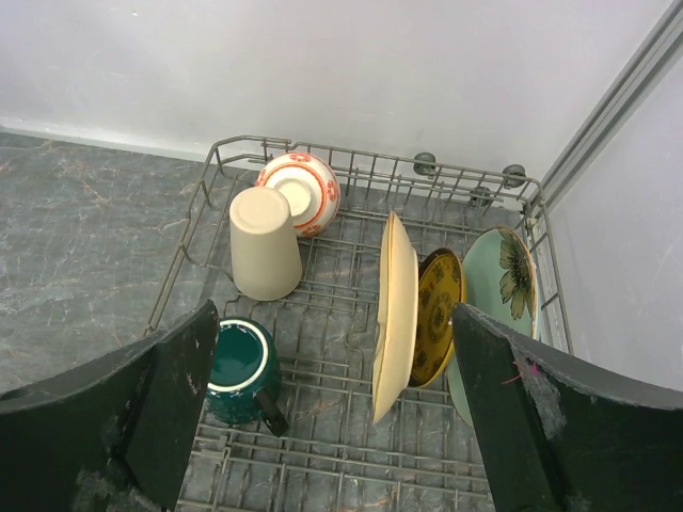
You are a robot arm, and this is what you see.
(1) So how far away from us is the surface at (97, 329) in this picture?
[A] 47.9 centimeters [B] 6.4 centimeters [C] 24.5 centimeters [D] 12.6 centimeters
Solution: [A] 47.9 centimeters
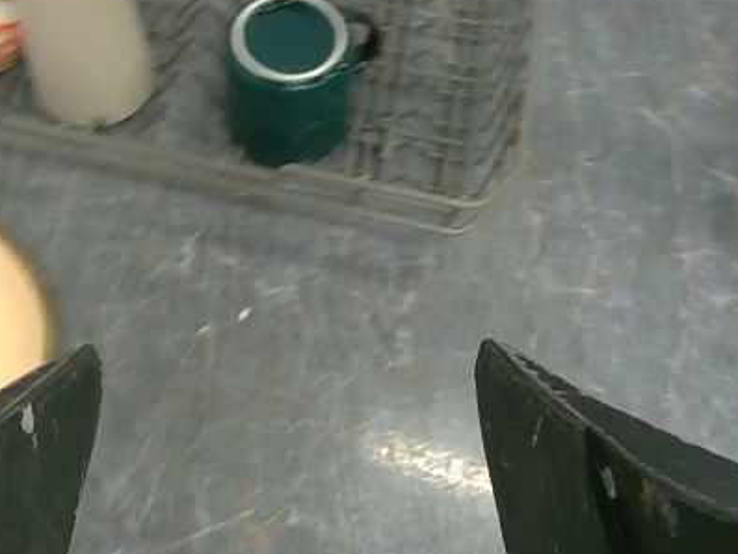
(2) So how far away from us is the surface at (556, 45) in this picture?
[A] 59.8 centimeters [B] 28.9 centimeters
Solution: [A] 59.8 centimeters
